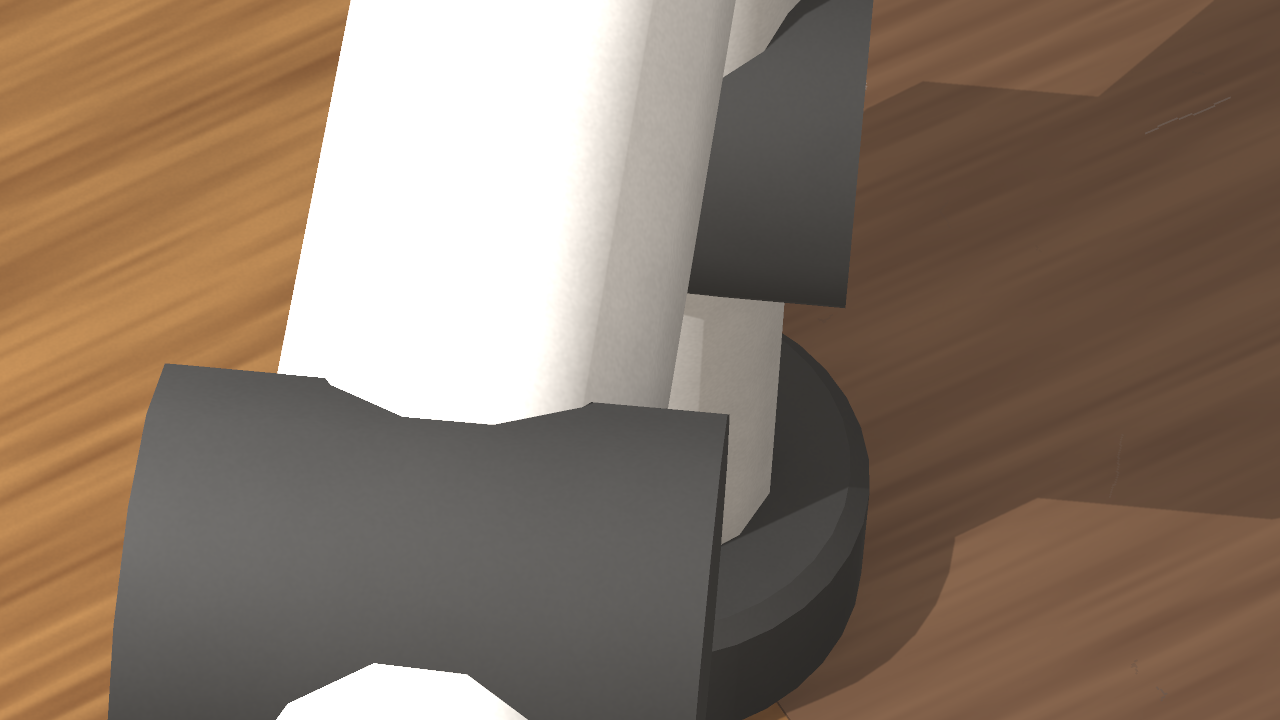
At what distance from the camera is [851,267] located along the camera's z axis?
1084 mm

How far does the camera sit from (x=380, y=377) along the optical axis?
680 mm

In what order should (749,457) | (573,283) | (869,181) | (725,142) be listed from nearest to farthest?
(573,283) → (725,142) → (749,457) → (869,181)

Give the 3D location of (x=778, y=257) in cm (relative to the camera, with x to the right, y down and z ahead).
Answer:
(2.4, -1.8, 90.1)

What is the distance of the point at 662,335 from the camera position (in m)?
0.700

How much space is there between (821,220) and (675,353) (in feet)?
0.629

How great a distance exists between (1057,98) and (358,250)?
445 millimetres

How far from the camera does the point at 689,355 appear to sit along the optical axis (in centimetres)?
94.1

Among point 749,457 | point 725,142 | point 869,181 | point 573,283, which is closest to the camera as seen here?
point 573,283

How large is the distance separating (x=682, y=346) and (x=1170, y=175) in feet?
0.648

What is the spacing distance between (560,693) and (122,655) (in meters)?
0.056

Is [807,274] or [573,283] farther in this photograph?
[807,274]

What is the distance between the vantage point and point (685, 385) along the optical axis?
94.8 cm

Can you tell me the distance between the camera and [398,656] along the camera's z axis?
0.657 meters

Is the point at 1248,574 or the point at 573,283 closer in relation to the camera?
the point at 573,283

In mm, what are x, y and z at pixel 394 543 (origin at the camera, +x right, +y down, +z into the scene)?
(-31, 23, 661)

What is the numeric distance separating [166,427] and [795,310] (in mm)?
416

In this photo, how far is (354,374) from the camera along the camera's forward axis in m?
0.682

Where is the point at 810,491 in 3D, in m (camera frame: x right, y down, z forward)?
(0.033, 0.026, 1.003)

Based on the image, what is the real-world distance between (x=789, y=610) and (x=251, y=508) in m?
0.337

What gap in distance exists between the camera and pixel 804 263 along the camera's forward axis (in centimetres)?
90.2

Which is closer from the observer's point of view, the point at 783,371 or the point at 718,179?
the point at 718,179

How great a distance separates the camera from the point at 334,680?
0.658m
